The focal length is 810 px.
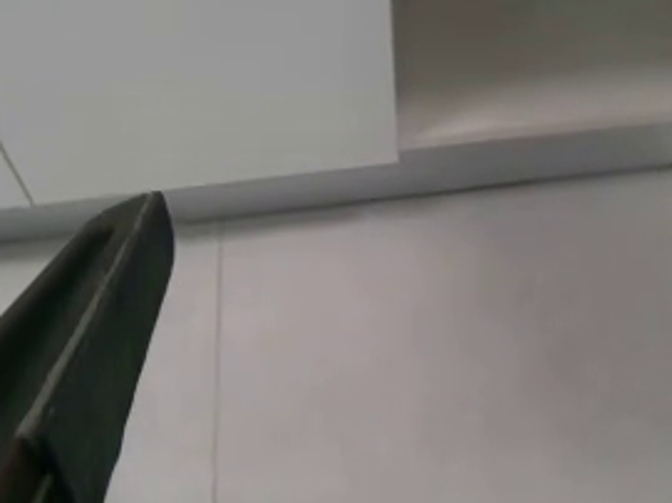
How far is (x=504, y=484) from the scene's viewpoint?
75.3 cm

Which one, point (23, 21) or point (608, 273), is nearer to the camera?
point (23, 21)

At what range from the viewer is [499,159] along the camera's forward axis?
3.102 feet

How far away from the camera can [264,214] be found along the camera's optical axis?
98.4cm

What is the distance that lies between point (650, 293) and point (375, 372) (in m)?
0.32

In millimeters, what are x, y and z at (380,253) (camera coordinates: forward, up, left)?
(932, -3, -52)

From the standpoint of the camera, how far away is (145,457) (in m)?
0.80

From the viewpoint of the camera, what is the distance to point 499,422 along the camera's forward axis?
0.79m

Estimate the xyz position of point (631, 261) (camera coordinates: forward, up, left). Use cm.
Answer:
(90.2, -1.1, -33.6)

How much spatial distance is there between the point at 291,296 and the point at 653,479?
41.8cm

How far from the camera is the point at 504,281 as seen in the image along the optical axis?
0.90 metres

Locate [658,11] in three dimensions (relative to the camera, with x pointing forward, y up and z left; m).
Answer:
(0.957, 0.293, -0.391)

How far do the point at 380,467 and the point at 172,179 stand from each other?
14.10 inches

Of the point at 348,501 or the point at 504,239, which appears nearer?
the point at 348,501

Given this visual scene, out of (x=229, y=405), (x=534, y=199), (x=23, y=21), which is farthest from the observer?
(x=534, y=199)

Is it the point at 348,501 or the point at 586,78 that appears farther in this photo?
the point at 586,78

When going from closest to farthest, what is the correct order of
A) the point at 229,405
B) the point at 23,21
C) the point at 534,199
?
1. the point at 23,21
2. the point at 229,405
3. the point at 534,199

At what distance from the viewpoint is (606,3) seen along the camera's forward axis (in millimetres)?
975

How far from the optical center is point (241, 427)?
814 mm

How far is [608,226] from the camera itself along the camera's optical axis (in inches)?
36.78

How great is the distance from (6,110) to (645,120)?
64.4cm

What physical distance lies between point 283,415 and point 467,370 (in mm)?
190

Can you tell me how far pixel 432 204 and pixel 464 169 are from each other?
0.186 ft
